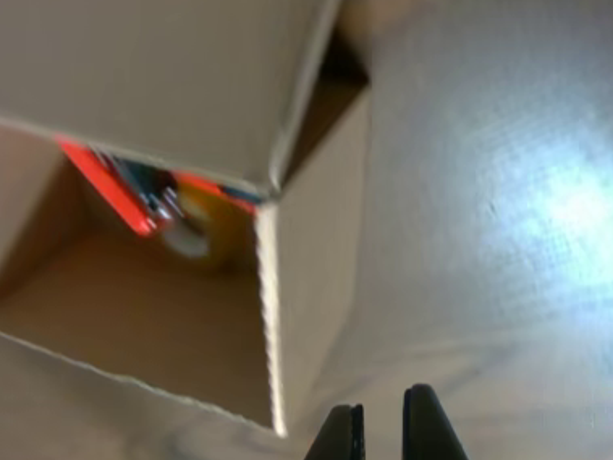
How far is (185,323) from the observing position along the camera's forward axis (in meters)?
0.303

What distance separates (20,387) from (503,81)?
58.7cm

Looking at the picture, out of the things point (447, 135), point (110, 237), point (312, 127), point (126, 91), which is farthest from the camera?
point (110, 237)

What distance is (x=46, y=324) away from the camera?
0.296 metres

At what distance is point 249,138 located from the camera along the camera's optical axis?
6.03 inches

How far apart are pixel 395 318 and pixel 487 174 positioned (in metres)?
0.112

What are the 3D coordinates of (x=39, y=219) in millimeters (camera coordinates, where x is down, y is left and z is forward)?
(-6, 153, 323)

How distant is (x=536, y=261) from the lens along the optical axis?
9.72 inches

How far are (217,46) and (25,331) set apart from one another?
20.8 cm

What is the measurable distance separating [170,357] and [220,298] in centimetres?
5.0

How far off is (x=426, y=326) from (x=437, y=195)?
3.56 inches

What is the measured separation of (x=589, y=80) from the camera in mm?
193

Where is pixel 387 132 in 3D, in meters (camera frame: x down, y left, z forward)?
(-0.045, -0.038, 0.241)

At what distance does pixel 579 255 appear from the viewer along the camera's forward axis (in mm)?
235

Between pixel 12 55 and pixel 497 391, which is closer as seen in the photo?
pixel 12 55

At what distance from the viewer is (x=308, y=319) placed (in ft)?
0.737

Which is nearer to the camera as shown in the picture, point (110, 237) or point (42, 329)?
point (42, 329)

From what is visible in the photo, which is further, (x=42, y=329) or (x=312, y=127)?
(x=42, y=329)

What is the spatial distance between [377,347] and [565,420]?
0.123m

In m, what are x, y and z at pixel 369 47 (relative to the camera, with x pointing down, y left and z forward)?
(-0.077, -0.027, 0.223)

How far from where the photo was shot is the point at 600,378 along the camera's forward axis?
0.271 m

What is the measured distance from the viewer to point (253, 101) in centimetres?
15.4

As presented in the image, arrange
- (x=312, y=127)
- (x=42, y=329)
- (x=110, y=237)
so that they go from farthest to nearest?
(x=110, y=237) > (x=42, y=329) > (x=312, y=127)
